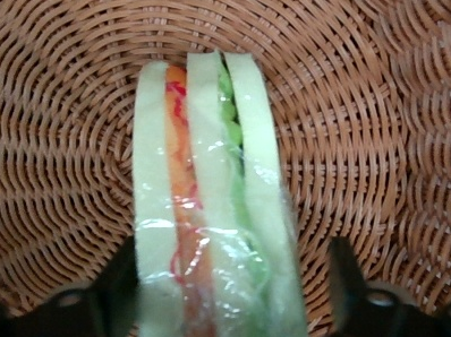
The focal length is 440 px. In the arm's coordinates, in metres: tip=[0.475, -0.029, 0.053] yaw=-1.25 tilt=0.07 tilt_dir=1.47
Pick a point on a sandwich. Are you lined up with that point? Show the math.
Sandwich: at (221, 313)
Spot straight below the gripper: (241, 253)
Gap right in the picture ≈ -0.002 m
Gap up in the picture ≈ -0.003 m
Picture right, in the arm's axes = (cos(yaw), sin(yaw)) = (cos(-1.25), sin(-1.25)) = (0.315, -0.949)
Picture up, in the arm's axes = (-sin(yaw), cos(yaw)) = (0.949, 0.315)
Move = gap right · picture right + gap up · picture up = -0.002 · (0.315, -0.949) + (-0.003) · (0.949, 0.315) = (-0.003, 0.001) m
Target = tip + move = (0.475, -0.029) + (-0.003, 0.001) = (0.472, -0.028) m
Distance to move = √((-0.003)² + 0.001²) = 0.003 m
Lined up (within 0.02 m)? 0.003 < 0.02, so yes
